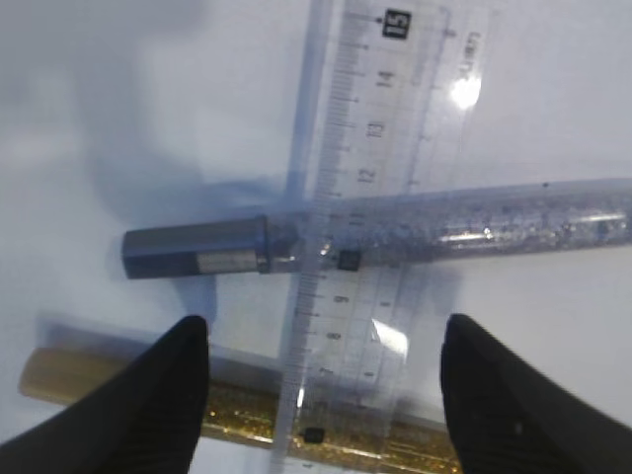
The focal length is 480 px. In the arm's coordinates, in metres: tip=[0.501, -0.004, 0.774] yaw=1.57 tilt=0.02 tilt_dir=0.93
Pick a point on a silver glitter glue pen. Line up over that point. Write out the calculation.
Silver glitter glue pen: at (395, 238)
Where the gripper would land: (324, 333)
Gap right in the image ~ 0.016 m
Gap up in the image ~ 0.029 m
Image right, in the arm's axes = (cos(yaw), sin(yaw)) = (cos(1.57), sin(1.57)) = (0.001, 1.000)
Image up, in the arm's axes = (-sin(yaw), cos(yaw)) = (-1.000, 0.001)
Move = gap right * image right + gap up * image up = 0.016 * (0.001, 1.000) + 0.029 * (-1.000, 0.001) = (-0.029, 0.016) m
New position = tip + move = (0.501, -0.004) + (-0.029, 0.016) = (0.472, 0.012) m
Distance to move = sqrt((-0.029)**2 + 0.016**2) = 0.033 m
Lined up to begin with (within 0.02 m)? 0.033 >= 0.02, so no
